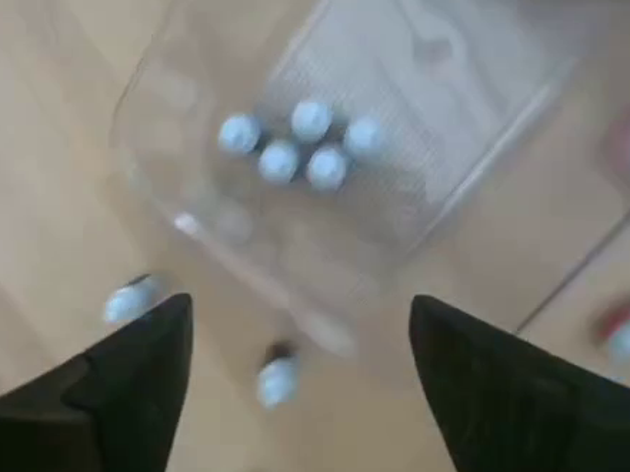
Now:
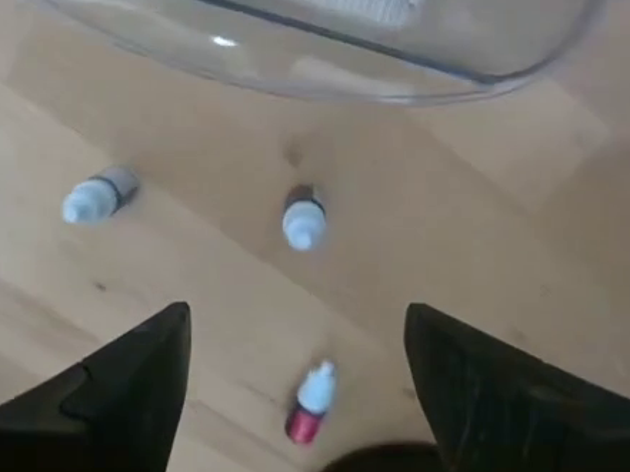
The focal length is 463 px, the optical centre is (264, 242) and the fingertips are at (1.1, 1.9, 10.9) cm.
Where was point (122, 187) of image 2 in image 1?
[150, 295]
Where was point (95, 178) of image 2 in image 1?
[132, 284]
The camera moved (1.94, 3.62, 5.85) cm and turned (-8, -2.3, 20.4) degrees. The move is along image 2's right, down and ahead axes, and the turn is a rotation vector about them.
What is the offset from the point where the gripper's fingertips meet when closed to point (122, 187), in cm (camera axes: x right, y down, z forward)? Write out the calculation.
Same point in image 1: (150, 295)
Lens distortion: small
With the camera's turn undone = (150, 295) rotated by (8, 2.3, -20.4) degrees = (184, 264)
Parallax in y = 264 − 187 = 77 px
Pixels from centre = 264 − 242 = 22 px
Depth = (focal length × move down − pixels from centre × move ahead) ÷ parallax = (463 × 3.62 − 22 × 5.85) ÷ 77 = (1676.06 − 128.7) ÷ 77 = 1547.36 ÷ 77 = 20.1 cm
Right of the camera = (x − centre x) × depth ÷ focal length = (122 − 264) × 20.1 ÷ 463 = -6.2 cm
Down from the camera = (y − centre y) × depth ÷ focal length = (187 − 242) × 20.1 ÷ 463 = -2.4 cm
From the fingertips = (right, down, depth) − fingertips = (-6.2, -2.4, 20.1) − (1.1, 1.9, 10.9) = (-7.3, -4.3, 9.2) cm
Between the fingers? no
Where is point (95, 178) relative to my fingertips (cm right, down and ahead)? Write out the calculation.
Same point in image 1: (132, 284)
Lens distortion: small
With the camera's turn undone = (132, 284) rotated by (8, 2.3, -20.4) degrees = (164, 260)
Parallax in y = 260 − 178 = 82 px
Pixels from centre = 260 − 242 = 18 px
Depth = (focal length × move down − pixels from centre × move ahead) ÷ parallax = (463 × 3.62 − 18 × 5.85) ÷ 82 = (1676.06 − 105.3) ÷ 82 = 1570.76 ÷ 82 = 19.2 cm
Right of the camera = (x − centre x) × depth ÷ focal length = (95 − 264) × 19.2 ÷ 463 = -7.0 cm
Down from the camera = (y − centre y) × depth ÷ focal length = (178 − 242) × 19.2 ÷ 463 = -2.7 cm
From the fingertips = (right, down, depth) − fingertips = (-7.0, -2.7, 19.2) − (1.1, 1.9, 10.9) = (-8.1, -4.6, 8.3) cm
Between the fingers? no
